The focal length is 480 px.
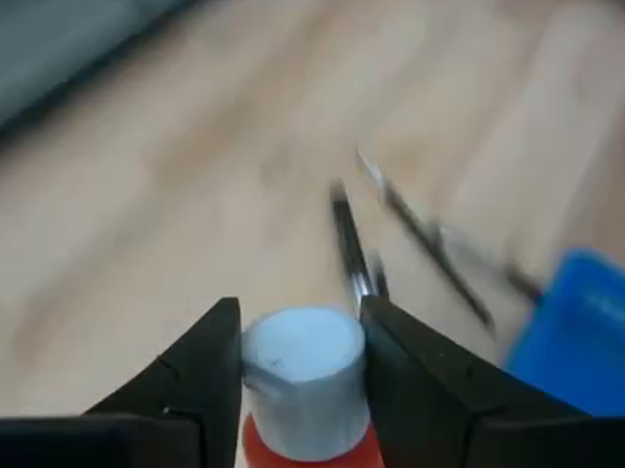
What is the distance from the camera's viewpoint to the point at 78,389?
0.767 feet

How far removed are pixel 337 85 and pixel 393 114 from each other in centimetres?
4.7

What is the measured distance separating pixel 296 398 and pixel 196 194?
9.29 inches

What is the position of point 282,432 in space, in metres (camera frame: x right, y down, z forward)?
(-0.006, 0.038, 0.091)

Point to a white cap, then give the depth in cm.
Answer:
(300, 358), 8.8 cm

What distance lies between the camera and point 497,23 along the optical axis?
0.43m

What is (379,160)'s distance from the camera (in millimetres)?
338

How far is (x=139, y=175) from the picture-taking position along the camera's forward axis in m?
0.31

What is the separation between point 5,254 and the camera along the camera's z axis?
0.869 ft

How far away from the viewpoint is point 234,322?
0.09m

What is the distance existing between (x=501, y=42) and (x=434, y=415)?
42.2 cm

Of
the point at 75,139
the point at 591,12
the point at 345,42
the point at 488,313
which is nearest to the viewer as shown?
the point at 488,313

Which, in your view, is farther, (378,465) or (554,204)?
(554,204)

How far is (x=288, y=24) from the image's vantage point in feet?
1.32

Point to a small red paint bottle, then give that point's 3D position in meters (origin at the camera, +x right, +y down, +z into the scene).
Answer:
[300,409], at (-0.002, 0.032, 0.087)

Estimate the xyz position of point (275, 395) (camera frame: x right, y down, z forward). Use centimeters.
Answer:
(-0.7, 2.9, 8.6)

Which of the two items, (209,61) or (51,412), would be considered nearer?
(51,412)

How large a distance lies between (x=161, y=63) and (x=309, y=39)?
12.1 cm

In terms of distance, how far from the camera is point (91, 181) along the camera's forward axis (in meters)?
0.30
